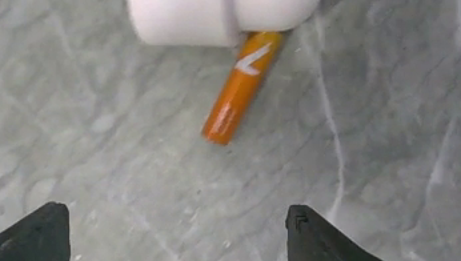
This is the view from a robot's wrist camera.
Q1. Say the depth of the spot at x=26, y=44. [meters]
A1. It's roughly 0.22 meters from the lens.

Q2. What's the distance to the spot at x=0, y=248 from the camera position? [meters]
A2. 0.10 meters.

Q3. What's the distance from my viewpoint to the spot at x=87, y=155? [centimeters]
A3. The depth is 22 centimeters.

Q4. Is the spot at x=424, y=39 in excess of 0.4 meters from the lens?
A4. No

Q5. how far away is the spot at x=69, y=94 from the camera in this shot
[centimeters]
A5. The camera is 21 centimeters from the spot at x=69, y=94.

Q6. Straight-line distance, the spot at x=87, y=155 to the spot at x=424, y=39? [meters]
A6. About 0.13 meters, straight-line.

